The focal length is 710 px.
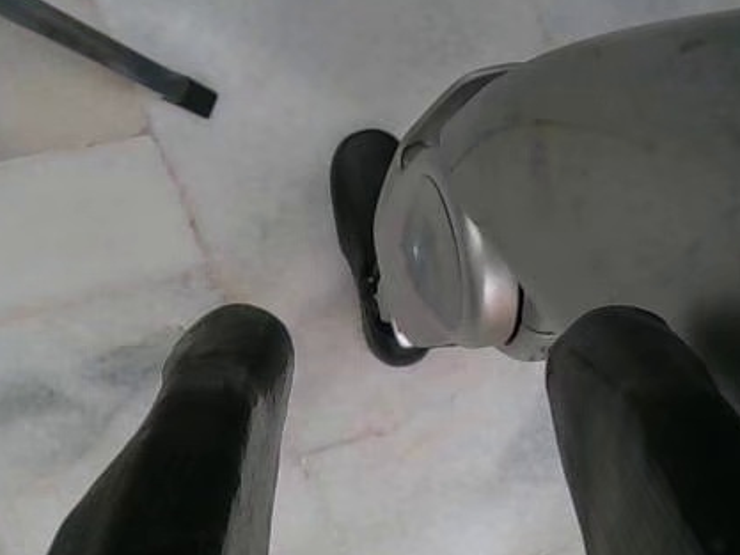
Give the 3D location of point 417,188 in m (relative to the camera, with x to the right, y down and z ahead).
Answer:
(0.018, -0.032, 0.262)

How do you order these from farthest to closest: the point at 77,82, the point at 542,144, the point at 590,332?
the point at 77,82 > the point at 542,144 > the point at 590,332

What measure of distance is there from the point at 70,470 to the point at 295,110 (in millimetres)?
343

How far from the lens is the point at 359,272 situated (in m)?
0.54

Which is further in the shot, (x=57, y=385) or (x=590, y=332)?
(x=57, y=385)

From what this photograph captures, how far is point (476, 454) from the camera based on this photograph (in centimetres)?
60.0

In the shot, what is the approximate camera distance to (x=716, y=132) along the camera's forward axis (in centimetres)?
10.6

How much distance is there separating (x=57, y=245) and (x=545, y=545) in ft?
1.58

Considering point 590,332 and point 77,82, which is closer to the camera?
point 590,332

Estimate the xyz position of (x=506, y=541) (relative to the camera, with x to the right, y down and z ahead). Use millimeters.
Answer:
(122, 235, 614)

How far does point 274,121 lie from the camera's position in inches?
21.31

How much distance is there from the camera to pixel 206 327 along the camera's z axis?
3.69 inches

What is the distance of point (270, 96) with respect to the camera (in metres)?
0.54

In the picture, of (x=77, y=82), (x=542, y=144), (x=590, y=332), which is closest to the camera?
(x=590, y=332)

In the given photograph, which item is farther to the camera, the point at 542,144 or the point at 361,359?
the point at 361,359

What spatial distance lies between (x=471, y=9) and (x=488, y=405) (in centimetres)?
31.4

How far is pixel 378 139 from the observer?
0.54m

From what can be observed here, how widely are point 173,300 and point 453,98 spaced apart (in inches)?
14.32

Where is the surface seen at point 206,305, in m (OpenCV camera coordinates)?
(-0.129, 0.024, 0.560)

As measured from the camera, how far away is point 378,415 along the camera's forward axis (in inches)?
23.13

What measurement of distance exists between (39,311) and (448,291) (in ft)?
1.35

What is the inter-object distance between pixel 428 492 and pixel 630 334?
54.2cm

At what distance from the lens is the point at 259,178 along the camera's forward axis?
0.55 metres
